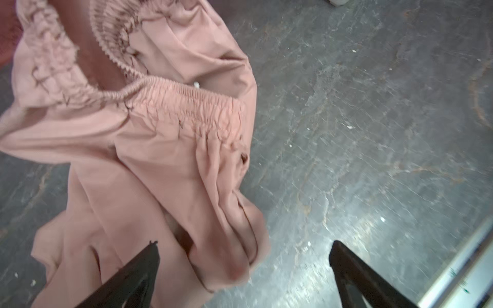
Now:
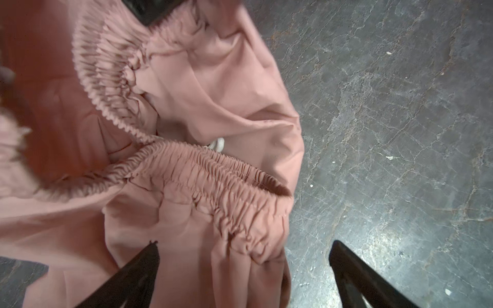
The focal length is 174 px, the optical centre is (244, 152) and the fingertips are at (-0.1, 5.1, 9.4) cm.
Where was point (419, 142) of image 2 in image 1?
[371, 116]
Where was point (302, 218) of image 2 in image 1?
[282, 169]
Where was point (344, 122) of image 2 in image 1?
[317, 100]
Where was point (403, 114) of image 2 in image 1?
[361, 96]
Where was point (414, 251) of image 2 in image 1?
[362, 192]
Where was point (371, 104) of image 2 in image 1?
[338, 88]
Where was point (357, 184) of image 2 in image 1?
[324, 145]
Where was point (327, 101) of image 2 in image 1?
[306, 84]
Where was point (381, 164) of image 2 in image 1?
[343, 131]
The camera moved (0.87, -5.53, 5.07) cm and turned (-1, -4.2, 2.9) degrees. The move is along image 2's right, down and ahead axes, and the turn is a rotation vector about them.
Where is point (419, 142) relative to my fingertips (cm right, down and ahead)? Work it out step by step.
Match in image 1: (371, 116)
Lens distortion: small, but non-square pixels can throw off triangulation
Depth by eye ≈ 20.3 cm
Right of the camera ≈ 20.6 cm
Down from the camera ≈ -1.2 cm
Offset = (right, down, depth) - fingertips = (20.6, -1.2, 20.3) - (-0.1, 5.1, 9.4) = (20.7, -6.3, 10.9) cm
Would the fingertips close on that exact spot? no
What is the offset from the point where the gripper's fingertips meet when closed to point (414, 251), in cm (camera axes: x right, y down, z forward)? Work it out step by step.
Match in image 1: (362, 192)
Lens distortion: small
Without the rotation = (362, 192) rotated by (1, 4.2, -2.9) degrees = (383, 184)
Shift in y = 184 - 251 = -67 px
Pixels from centre = 184 - 152 = 32 px
Depth = (focal length * move down - pixels from centre * move ahead) / shift = (174 * (-5.53) - 32 * 5.07) / (-67) = (-962.22 - 162.24) / (-67) = -1124.46 / (-67) = 16.8 cm
Right of the camera ≈ 16.5 cm
Down from the camera ≈ 9.0 cm
Offset = (right, down, depth) - fingertips = (16.5, 9.0, 16.8) - (-0.1, 5.1, 9.4) = (16.6, 3.9, 7.4) cm
Would the fingertips close on that exact spot? no
